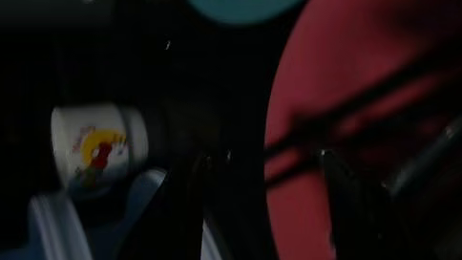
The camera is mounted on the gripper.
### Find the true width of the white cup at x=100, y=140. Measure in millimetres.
97 mm

